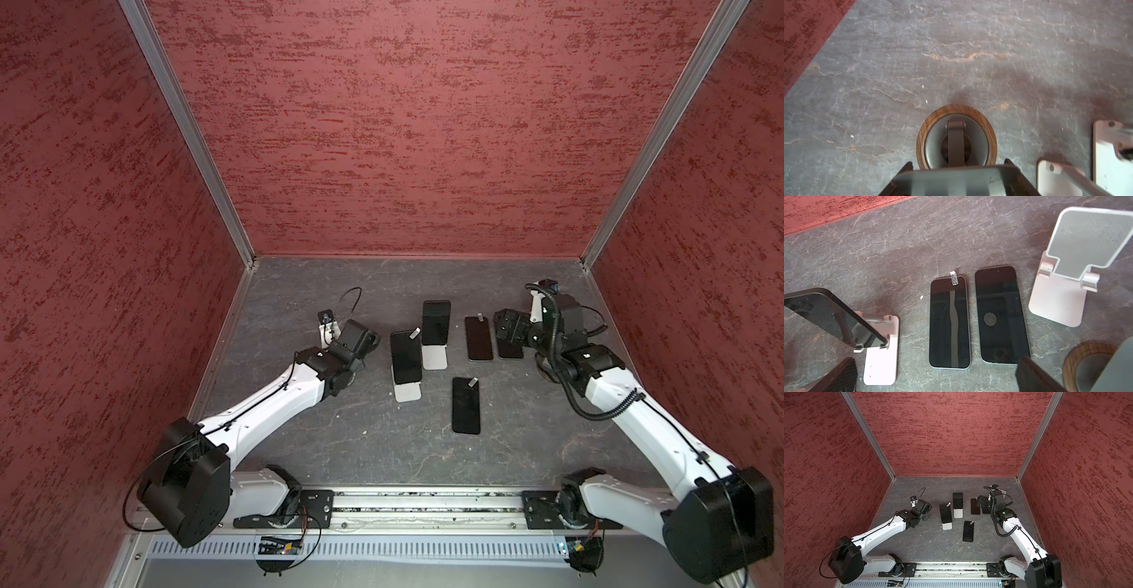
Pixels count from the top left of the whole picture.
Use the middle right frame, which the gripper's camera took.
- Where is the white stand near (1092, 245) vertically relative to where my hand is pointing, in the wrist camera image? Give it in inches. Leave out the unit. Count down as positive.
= -1.1
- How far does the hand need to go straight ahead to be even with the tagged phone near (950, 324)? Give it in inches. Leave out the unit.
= 6.3
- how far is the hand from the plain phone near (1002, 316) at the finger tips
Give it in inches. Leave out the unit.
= 8.1
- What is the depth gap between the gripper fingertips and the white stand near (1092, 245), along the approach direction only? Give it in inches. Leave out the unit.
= 4.8
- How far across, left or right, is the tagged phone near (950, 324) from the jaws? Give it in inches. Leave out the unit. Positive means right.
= +1.2
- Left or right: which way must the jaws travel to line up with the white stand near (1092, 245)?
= right
